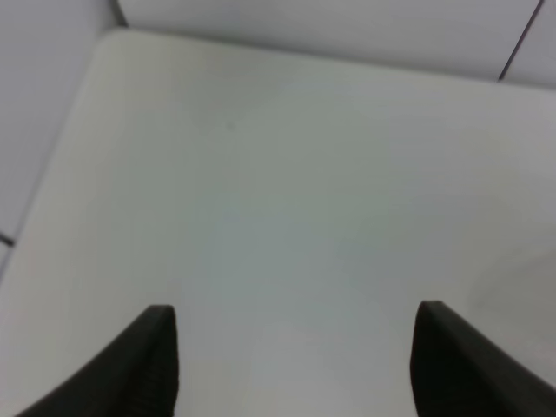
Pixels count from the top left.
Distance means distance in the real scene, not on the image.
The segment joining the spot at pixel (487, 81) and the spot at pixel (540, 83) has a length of 5.2 cm.
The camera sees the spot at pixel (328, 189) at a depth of 44.9 cm.
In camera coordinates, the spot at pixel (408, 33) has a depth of 50.0 cm.
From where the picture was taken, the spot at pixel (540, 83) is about 52.2 cm away.
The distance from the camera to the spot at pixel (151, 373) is 10.2 cm.
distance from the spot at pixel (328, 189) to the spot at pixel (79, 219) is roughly 21.0 cm
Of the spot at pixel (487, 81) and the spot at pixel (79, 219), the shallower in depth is the spot at pixel (79, 219).
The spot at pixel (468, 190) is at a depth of 44.6 cm.
